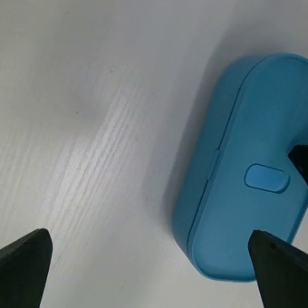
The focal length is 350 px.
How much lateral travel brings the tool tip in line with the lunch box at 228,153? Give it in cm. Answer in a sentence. With respect to the gripper tips, the lateral displacement of the lunch box at 228,153 is 5.5 centimetres to the right.
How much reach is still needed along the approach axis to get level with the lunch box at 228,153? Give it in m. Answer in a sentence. In the pointing direction, the distance still to close between the jaws and the lunch box at 228,153 is 0.112 metres.
